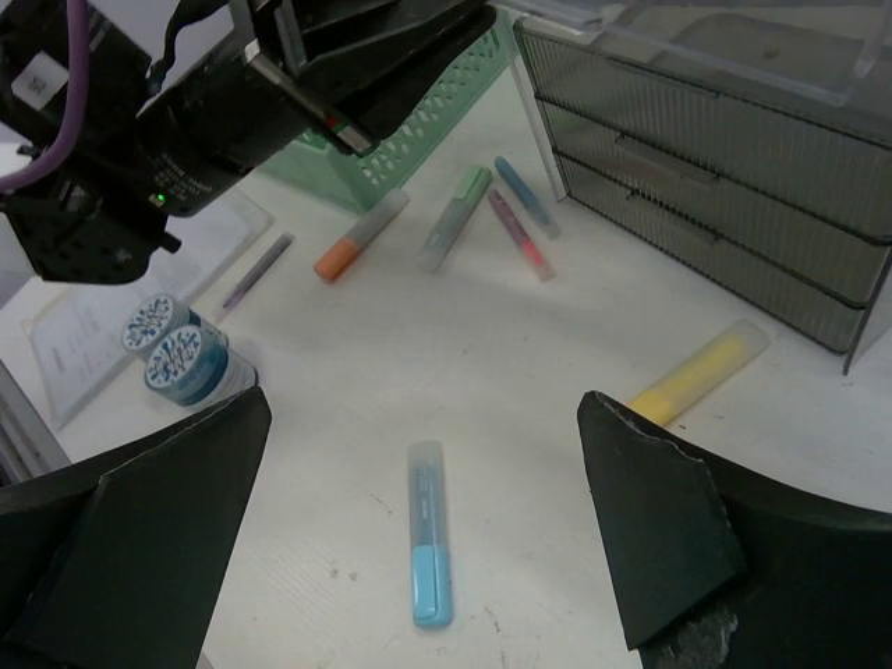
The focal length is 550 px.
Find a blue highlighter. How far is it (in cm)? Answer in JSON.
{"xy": [432, 574], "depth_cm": 33.0}
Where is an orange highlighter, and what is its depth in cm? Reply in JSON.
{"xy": [360, 236], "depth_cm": 53.1}
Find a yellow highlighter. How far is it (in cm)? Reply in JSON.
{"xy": [742, 342], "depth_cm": 33.7}
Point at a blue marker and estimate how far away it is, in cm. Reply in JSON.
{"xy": [540, 215], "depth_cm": 46.8}
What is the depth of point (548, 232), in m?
0.46
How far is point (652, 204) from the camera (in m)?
0.36
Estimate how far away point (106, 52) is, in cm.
24.5
